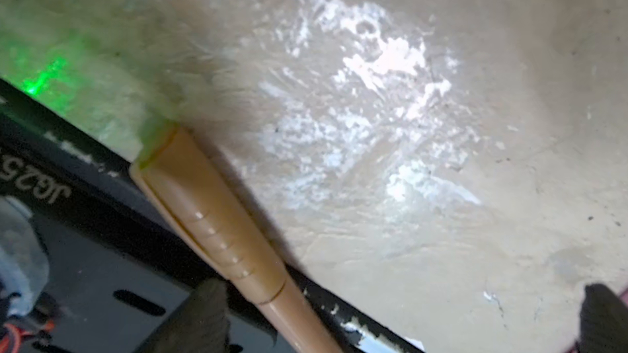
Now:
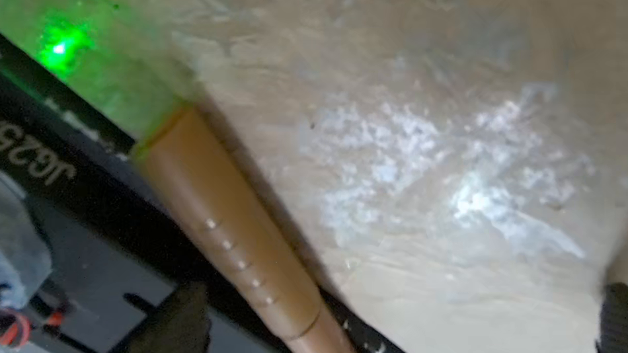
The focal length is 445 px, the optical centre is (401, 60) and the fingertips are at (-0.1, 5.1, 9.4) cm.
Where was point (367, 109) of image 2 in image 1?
[318, 113]
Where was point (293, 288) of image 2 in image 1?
[264, 261]
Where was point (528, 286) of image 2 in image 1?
[443, 233]
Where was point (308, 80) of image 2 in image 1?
[273, 97]
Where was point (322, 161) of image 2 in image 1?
[284, 156]
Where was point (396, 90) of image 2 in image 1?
[339, 97]
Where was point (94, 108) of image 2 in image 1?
[90, 135]
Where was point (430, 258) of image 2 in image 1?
[370, 222]
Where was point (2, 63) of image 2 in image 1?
[7, 106]
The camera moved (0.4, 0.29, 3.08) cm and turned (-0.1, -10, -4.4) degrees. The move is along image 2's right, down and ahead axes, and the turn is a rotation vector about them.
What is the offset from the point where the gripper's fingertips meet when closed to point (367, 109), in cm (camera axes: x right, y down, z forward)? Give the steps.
In image 1: (318, 113)
Lens distortion: small
Without the rotation = (318, 113) rotated by (0.1, 10, 4.4) degrees = (393, 108)
Disparity in x = 393 - 367 = 26 px
Pixels from centre = 393 - 401 = -8 px
Depth = (focal length · move right - pixels from centre · move ahead) / disparity = (445 · 0.4 - (-8) · 3.08) / 26 = (178 - (-24.64)) / 26 = 202.64 / 26 = 7.8 cm
Right of the camera = (x - centre x) · depth / focal length = (367 - 401) · 7.8 / 445 = -0.6 cm
Down from the camera = (y - centre y) · depth / focal length = (109 - 60) · 7.8 / 445 = 0.9 cm
Offset = (right, down, depth) - fingertips = (-0.6, 0.9, 7.8) - (-0.1, 5.1, 9.4) = (-0.5, -4.2, -1.6) cm
If I closed now, would that point be between the fingertips? no
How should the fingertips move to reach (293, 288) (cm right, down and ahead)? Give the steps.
In image 1: (264, 261)
Lens distortion: small
Without the rotation = (264, 261) rotated by (0.1, 10, 4.4) degrees = (331, 244)
Disparity in y = 244 - 288 = -44 px
Pixels from centre = 244 - 60 = 184 px
Depth = (focal length · move down - pixels from centre · move ahead) / disparity = (445 · 0.29 - 184 · 3.08) / (-44) = (129.05 - 566.72) / (-44) = -437.67 / (-44) = 9.9 cm
Right of the camera ≈ -2.4 cm
Down from the camera ≈ 4.8 cm
Offset = (right, down, depth) - fingertips = (-2.4, 4.8, 9.9) - (-0.1, 5.1, 9.4) = (-2.3, -0.3, 0.5) cm
If I closed now, would that point be between the fingertips? maybe
